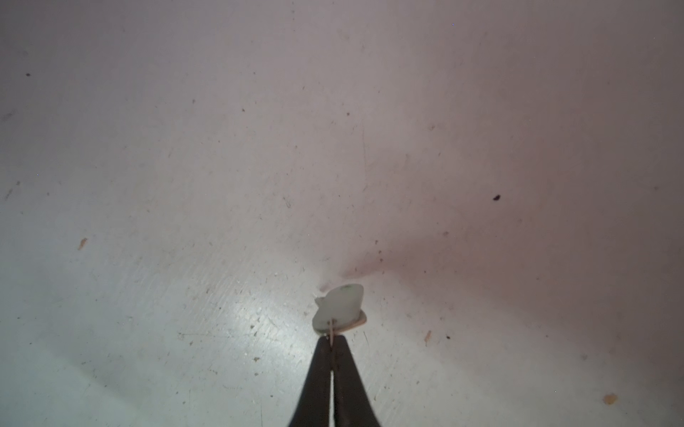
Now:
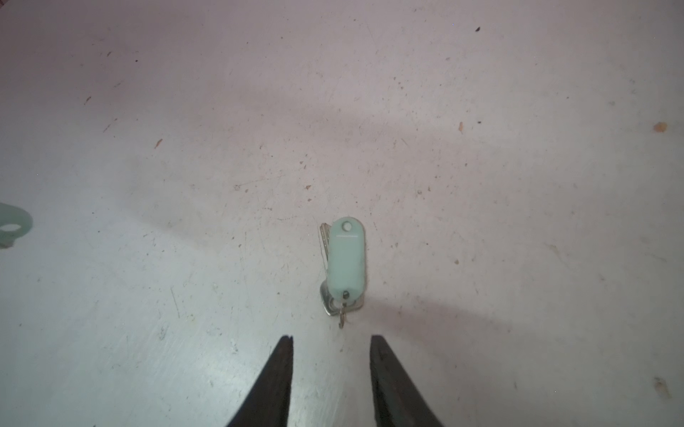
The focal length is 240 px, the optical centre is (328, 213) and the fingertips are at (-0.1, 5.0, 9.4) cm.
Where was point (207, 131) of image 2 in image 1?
[143, 245]
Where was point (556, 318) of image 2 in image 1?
out of view
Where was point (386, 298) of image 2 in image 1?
out of view
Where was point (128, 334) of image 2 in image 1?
out of view
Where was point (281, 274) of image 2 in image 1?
out of view
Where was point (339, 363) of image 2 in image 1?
out of view
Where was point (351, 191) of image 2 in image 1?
[299, 377]
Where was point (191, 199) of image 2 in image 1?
[131, 335]
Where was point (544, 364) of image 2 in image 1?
out of view
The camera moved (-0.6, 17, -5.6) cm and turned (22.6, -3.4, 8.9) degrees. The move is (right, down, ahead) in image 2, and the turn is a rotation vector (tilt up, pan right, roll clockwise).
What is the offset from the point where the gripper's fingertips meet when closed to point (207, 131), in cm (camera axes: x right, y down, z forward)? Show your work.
Same point in image 1: (143, 245)
Lens distortion: small
Without the rotation = (143, 245) rotated by (-22.6, 3.4, -8.9) degrees = (152, 381)
Disparity in y = 381 - 131 = 250 px
Pixels from centre = 381 - 213 = 168 px
Depth = (focal length * move down - pixels from centre * move ahead) / disparity = (240 * 17 - 168 * (-5.6)) / 250 = (4080 - (-940.8)) / 250 = 5020.8 / 250 = 20.1 cm
Right of the camera: about -10.2 cm
Down from the camera: about -6.4 cm
From the fingertips = (right, down, depth) - fingertips = (-10.2, -6.4, 20.1) - (-0.1, 5.0, 9.4) = (-10.1, -11.4, 10.7) cm
Between the fingers? no
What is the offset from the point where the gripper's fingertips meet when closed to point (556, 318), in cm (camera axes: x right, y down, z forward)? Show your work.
Same point in image 1: out of view, so can't triangulate
Estimated depth: about 12.1 cm
Right of the camera: about 11.6 cm
Down from the camera: about 5.0 cm
From the fingertips = (right, down, depth) - fingertips = (11.6, 5.0, 12.1) - (-0.1, 5.0, 9.4) = (11.7, 0.0, 2.7) cm
Between the fingers? no
